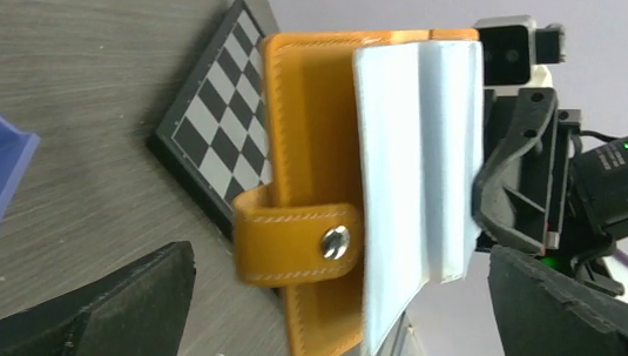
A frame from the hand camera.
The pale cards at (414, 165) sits 0.181m from the camera.
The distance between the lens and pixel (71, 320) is 0.090m.
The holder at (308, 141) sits 0.141m from the camera.
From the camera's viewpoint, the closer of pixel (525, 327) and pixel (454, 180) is pixel (525, 327).
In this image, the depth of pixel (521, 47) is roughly 0.325m.
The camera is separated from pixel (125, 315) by 0.105m.
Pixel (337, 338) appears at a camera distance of 0.158m.
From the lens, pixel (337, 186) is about 0.147m away.
